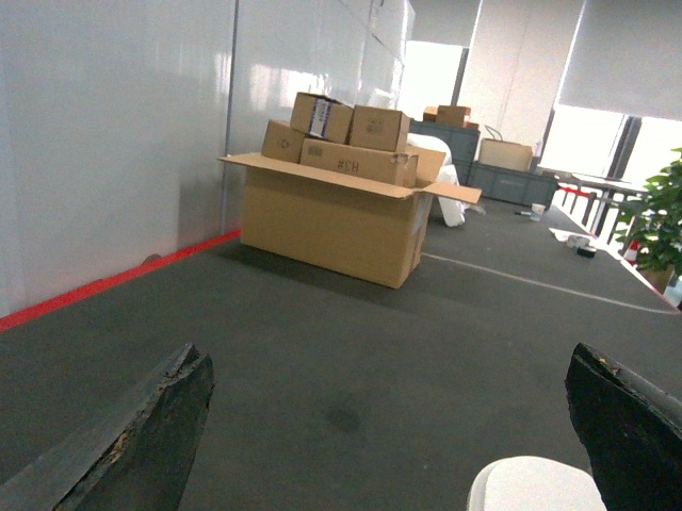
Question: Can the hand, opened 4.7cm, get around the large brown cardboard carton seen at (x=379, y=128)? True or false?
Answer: false

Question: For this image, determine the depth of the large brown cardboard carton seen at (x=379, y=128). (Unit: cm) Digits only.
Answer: 105.1

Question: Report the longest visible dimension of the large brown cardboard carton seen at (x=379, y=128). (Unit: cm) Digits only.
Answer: 14.1

